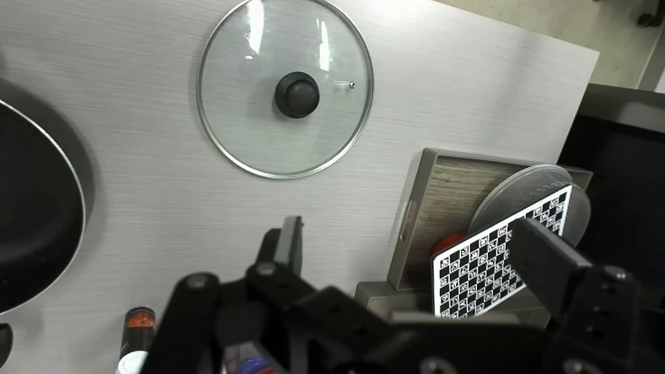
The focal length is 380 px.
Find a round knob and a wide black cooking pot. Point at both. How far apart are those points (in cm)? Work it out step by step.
Round knob: pixel (296, 91), depth ≈ 48.2 cm
Wide black cooking pot: pixel (47, 192), depth ≈ 46.1 cm
Gap in the image plane ≈ 32.5 cm
Depth gap = 48.2 − 46.1 = 2.1 cm
Total distance = √(gap in the image plane² + depth gap²) = √(32.5² + 2.1²) = 32.6 cm
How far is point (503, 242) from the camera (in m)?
0.628
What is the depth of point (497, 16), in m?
1.851
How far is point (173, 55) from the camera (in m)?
0.456
